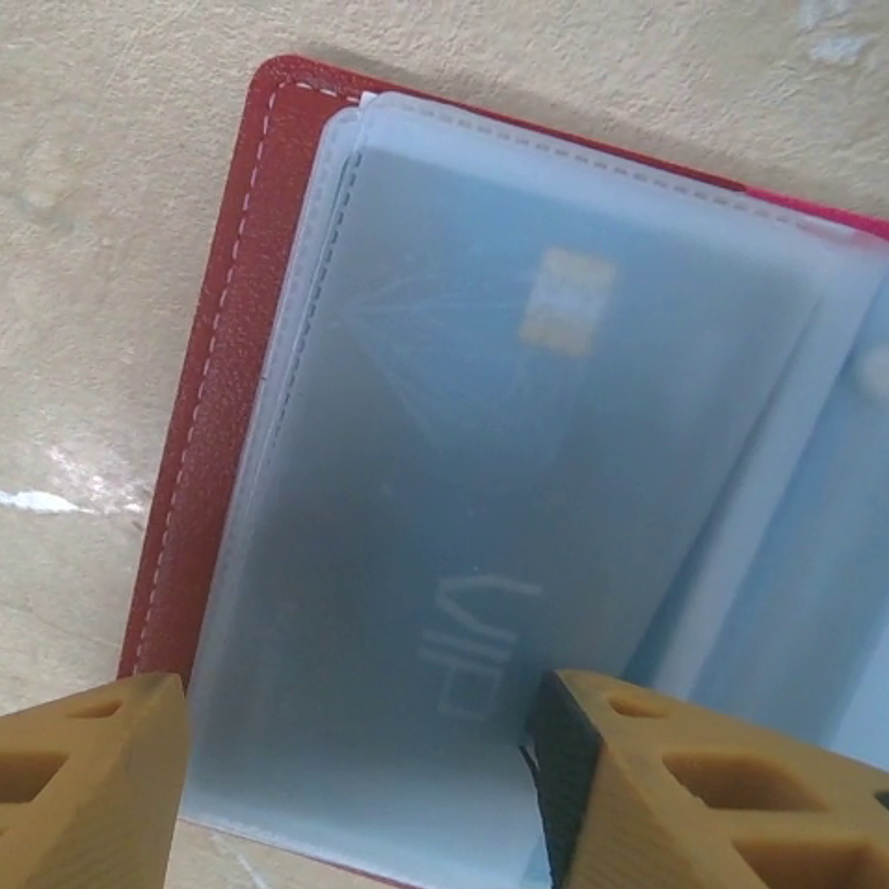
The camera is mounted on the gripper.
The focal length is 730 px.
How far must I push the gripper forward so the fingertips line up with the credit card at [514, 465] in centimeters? 0.8 centimeters
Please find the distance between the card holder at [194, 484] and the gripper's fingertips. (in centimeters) 3.7 centimeters
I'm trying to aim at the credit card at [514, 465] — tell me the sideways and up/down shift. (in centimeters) 1.7 centimeters to the right, 3.1 centimeters up
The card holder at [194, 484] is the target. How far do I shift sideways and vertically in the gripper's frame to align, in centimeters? 2.3 centimeters to the left, 2.3 centimeters up
